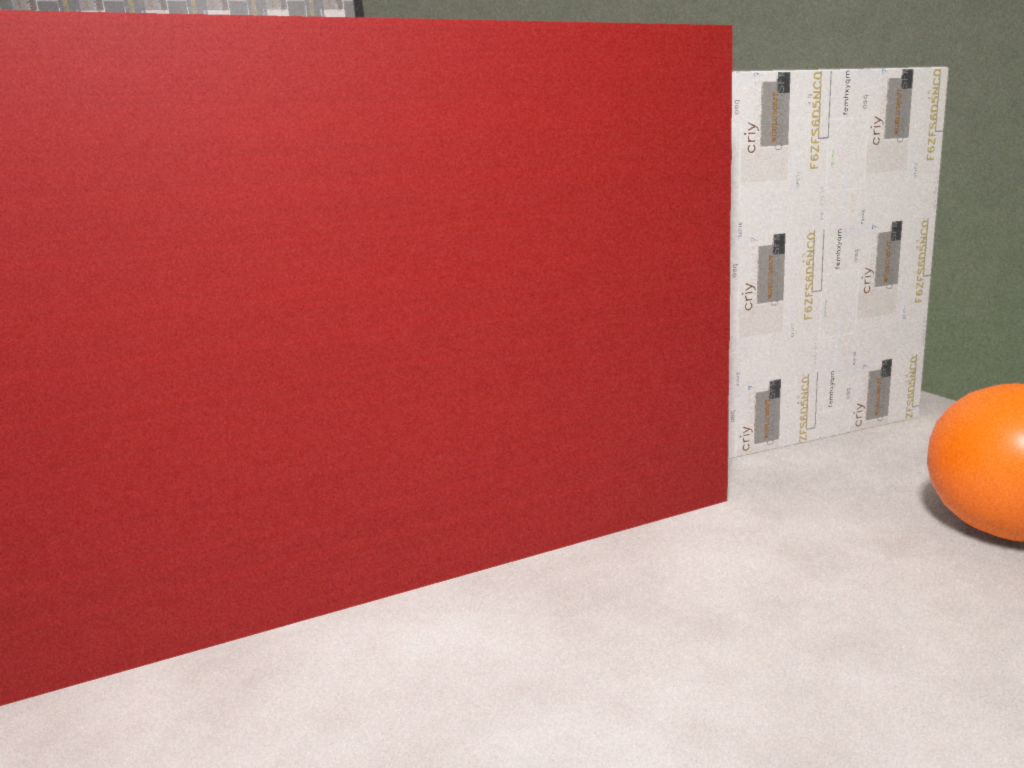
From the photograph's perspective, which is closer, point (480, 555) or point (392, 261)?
point (392, 261)

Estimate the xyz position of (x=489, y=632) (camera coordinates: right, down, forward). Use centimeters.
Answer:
(-0.8, 9.3, 26.5)

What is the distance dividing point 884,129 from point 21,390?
42.6 centimetres

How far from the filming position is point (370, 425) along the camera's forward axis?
0.27 m

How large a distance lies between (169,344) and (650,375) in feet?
0.65

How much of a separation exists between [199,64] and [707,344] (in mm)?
234

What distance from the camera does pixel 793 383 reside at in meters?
0.41

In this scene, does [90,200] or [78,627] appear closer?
[90,200]

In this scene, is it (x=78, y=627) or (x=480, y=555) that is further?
(x=480, y=555)

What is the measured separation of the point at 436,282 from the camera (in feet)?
0.89

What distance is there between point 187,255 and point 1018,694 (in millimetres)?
299

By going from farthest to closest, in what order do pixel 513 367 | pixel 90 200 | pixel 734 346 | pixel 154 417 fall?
pixel 734 346
pixel 513 367
pixel 154 417
pixel 90 200

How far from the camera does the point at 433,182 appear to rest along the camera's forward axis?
0.864ft

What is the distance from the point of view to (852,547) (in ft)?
1.00

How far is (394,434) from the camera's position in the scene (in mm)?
279

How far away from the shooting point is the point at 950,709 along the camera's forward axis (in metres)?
0.21

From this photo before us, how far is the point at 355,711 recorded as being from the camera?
0.23 metres

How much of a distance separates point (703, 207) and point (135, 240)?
0.23 metres

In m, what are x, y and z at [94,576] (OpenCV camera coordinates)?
(-0.146, 0.067, 0.247)

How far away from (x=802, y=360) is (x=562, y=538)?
190mm

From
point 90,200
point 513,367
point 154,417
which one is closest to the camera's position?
point 90,200

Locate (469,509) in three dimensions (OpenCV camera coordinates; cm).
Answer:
(-1.8, 5.3, 30.0)

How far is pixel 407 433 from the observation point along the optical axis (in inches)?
11.07
